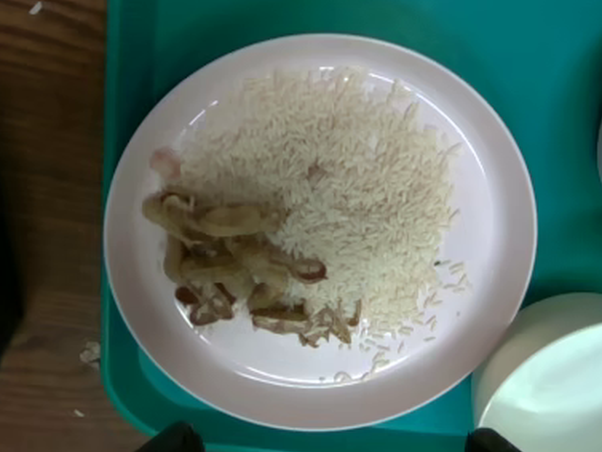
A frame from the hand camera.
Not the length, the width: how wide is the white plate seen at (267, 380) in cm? 18.2
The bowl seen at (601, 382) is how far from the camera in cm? 28.6
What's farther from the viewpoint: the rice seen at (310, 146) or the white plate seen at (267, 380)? white plate
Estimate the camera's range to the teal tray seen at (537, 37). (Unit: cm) 21.1
